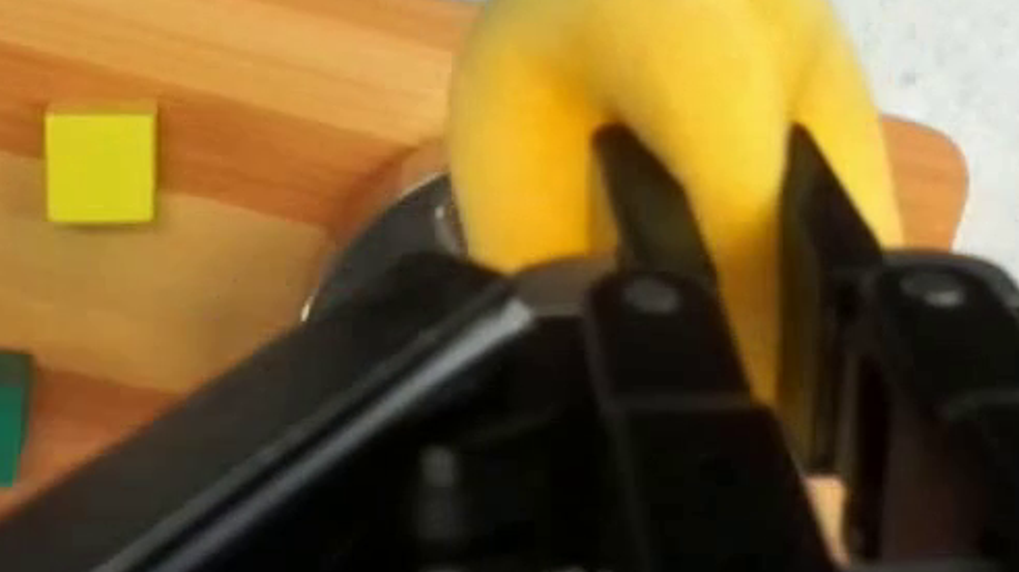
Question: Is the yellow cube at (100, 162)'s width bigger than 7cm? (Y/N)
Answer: N.

